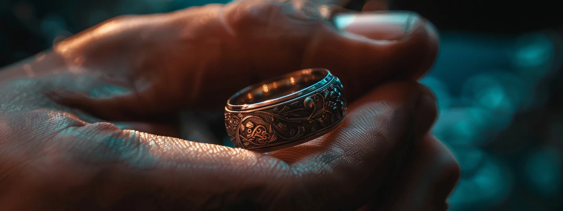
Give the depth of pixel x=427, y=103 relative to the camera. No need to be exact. 112 millimetres.
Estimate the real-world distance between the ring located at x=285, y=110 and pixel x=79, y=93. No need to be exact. About 39 millimetres.
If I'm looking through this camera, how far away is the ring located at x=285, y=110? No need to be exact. The camera is 100 millimetres from the ring located at x=285, y=110.
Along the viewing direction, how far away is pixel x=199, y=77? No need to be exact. Roughly 116 millimetres from the viewpoint.
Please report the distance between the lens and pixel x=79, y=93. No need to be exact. About 106 millimetres.
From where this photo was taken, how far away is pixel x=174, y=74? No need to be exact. The depth is 115 millimetres.
